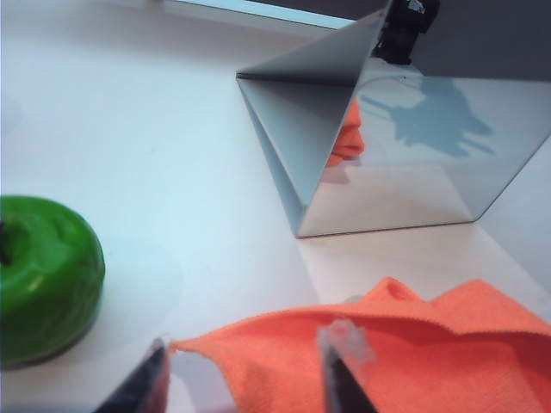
How far would the fingers have to move in a straight line to touch the orange fabric seen at <349, 145>? Spell it out. nineteen centimetres
